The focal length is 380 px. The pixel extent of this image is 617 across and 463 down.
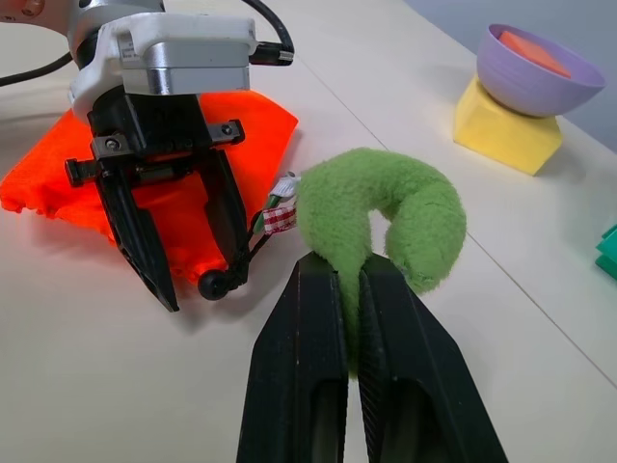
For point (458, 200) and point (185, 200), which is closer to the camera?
point (458, 200)

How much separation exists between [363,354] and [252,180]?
0.206 m

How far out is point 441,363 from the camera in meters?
0.062

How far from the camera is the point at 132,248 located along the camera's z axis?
17.1 centimetres

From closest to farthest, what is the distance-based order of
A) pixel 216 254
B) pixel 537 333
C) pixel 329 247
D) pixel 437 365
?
pixel 437 365
pixel 329 247
pixel 216 254
pixel 537 333

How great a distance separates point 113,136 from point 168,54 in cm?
6.2

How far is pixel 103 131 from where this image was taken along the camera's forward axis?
0.177 metres

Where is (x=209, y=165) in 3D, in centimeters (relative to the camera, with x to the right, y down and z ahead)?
(-5.1, -3.5, 20.4)

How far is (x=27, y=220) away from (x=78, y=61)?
9.7 cm

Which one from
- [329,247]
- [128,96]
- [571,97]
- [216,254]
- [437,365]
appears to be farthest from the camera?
[571,97]

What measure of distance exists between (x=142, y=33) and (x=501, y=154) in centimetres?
40.4

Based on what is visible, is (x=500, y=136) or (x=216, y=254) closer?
(x=216, y=254)

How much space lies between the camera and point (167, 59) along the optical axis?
0.122m

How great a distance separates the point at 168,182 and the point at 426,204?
0.153 metres

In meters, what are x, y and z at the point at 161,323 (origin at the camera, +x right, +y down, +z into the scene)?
(-0.075, 0.048, 0.201)

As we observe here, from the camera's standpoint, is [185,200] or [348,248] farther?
[185,200]

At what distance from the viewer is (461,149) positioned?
418 millimetres

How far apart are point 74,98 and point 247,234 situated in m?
0.102

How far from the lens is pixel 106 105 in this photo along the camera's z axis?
0.170 m

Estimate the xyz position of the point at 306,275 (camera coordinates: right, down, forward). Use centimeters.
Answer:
(0.0, 0.9, 7.5)

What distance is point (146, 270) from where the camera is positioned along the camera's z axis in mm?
171

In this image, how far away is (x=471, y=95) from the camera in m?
0.425

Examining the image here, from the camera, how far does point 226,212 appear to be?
0.201 m
